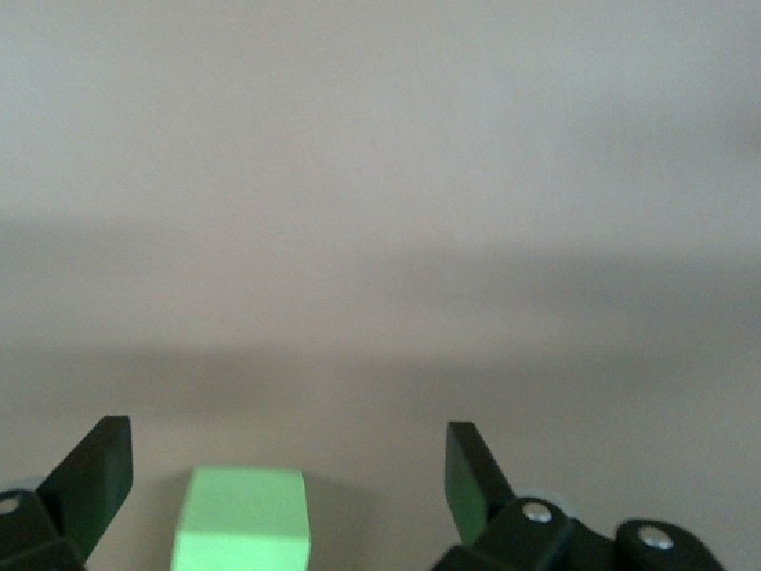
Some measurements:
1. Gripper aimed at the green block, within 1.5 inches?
nope
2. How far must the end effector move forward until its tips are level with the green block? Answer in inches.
3
